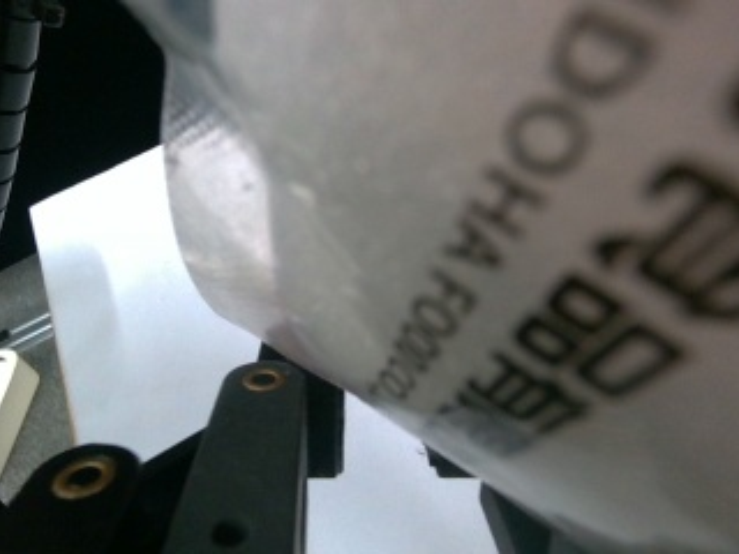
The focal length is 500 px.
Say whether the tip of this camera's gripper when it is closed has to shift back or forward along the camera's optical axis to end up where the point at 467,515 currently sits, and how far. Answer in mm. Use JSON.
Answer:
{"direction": "forward", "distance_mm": 79}

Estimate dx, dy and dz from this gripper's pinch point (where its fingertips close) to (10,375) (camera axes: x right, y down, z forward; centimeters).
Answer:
(-74.6, 19.8, 87.0)

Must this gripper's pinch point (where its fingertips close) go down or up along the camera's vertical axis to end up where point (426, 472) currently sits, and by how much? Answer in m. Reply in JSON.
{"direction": "down", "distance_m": 0.072}

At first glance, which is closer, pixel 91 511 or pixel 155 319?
pixel 91 511

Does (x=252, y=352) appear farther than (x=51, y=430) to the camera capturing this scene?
No

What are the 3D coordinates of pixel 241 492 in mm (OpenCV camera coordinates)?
(-15, 26, 58)

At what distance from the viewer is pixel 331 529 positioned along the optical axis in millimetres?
195

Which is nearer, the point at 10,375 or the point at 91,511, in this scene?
the point at 91,511

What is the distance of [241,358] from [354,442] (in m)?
0.072

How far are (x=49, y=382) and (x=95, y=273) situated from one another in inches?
37.90

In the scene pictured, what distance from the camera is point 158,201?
330 mm

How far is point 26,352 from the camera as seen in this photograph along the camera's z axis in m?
1.107

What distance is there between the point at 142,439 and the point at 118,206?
17.6cm

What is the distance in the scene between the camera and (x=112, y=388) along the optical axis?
0.803 ft

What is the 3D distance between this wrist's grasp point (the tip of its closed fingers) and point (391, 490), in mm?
119

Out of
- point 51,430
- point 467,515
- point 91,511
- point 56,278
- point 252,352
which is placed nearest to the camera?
point 91,511

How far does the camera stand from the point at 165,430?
22.8 cm

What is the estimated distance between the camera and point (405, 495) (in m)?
0.200

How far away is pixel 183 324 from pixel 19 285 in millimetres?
1248

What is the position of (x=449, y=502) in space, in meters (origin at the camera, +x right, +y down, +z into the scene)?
(0.030, 0.087, 0.196)

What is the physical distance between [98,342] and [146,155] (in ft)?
0.536

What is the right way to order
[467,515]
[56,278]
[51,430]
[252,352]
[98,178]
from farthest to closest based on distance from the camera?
[51,430] > [98,178] > [56,278] > [252,352] > [467,515]

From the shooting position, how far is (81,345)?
26.4 centimetres

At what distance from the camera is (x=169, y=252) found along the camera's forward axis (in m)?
0.299

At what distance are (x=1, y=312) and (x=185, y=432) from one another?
1.264 meters

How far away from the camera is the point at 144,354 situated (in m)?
0.255

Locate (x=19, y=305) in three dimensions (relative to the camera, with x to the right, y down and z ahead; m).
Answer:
(-0.873, 0.072, 1.183)
